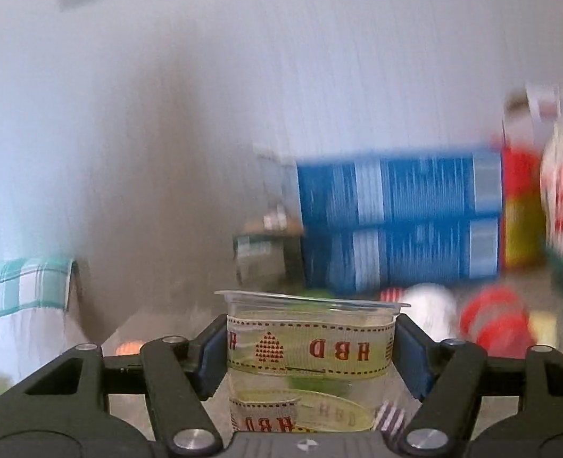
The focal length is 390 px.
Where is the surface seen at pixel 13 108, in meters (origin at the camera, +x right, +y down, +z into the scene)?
(-0.708, -0.310, 0.832)

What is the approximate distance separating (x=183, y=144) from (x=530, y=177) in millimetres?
680

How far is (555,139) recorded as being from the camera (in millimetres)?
473

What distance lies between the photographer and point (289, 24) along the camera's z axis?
0.765 metres

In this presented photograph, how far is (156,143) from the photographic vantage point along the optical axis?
0.826 m

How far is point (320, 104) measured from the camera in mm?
792

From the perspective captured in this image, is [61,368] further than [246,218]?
No

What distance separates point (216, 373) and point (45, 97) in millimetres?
984

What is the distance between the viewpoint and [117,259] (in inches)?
34.44

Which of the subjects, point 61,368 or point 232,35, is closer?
point 61,368

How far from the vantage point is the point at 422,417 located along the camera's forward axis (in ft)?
0.202

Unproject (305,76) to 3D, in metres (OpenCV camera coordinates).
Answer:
(0.046, -0.316, 0.783)

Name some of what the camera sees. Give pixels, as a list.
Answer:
- clear plastic cup [310, 348]

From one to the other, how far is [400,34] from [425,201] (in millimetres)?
433

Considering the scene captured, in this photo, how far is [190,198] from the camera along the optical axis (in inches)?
33.11

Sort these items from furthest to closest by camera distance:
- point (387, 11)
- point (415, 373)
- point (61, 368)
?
1. point (387, 11)
2. point (415, 373)
3. point (61, 368)

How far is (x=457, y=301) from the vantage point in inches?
19.84

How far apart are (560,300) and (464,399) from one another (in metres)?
0.492
